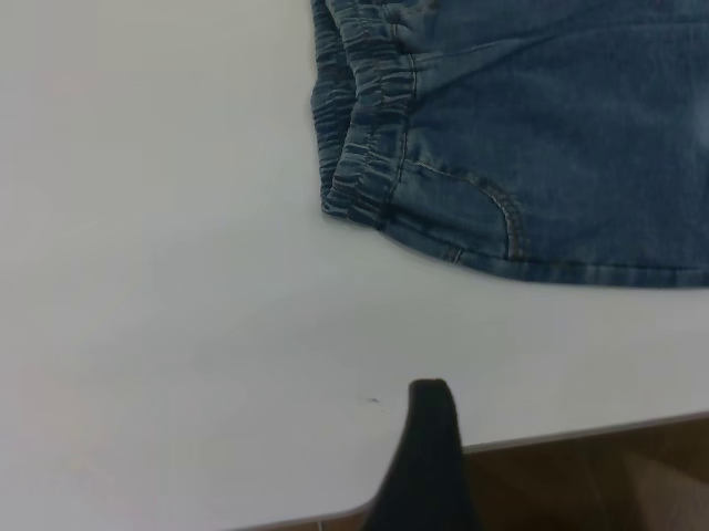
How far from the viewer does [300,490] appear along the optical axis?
37.3cm

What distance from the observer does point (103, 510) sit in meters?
0.38

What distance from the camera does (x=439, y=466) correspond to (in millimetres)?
95

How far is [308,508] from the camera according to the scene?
37.0 cm

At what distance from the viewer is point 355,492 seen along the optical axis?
14.62 inches

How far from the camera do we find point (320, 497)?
372mm

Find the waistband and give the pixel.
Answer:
(360, 122)
